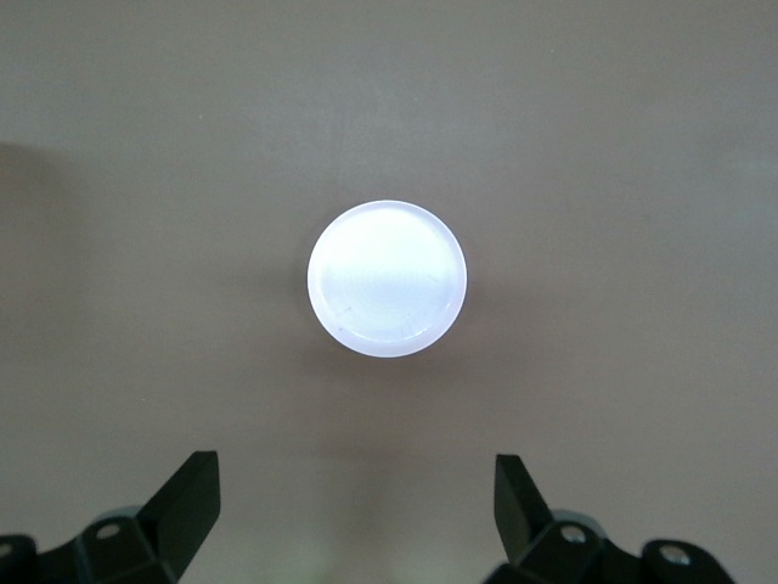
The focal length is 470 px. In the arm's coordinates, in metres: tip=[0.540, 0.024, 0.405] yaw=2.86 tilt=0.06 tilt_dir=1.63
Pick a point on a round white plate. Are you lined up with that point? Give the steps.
Round white plate: at (387, 273)
Where the gripper would land: (372, 285)
Offset right in the picture ≈ 0.018 m
Offset up in the picture ≈ 0.014 m
Picture right, in the arm's axes = (cos(yaw), sin(yaw)) = (cos(2.86), sin(2.86)) = (-0.961, 0.278)
Picture up, in the arm's axes = (-sin(yaw), cos(yaw)) = (-0.278, -0.961)
Move = offset right × picture right + offset up × picture up = 0.018 × (-0.961, 0.278) + 0.014 × (-0.278, -0.961) = (-0.021, -0.008) m
Target = tip + move = (0.540, 0.024) + (-0.021, -0.008) = (0.519, 0.016) m
Length of the move = √((-0.021)² + (-0.008)²) = 0.022 m
Lined up (within 0.02 m)? 0.022 ≥ 0.02, so no
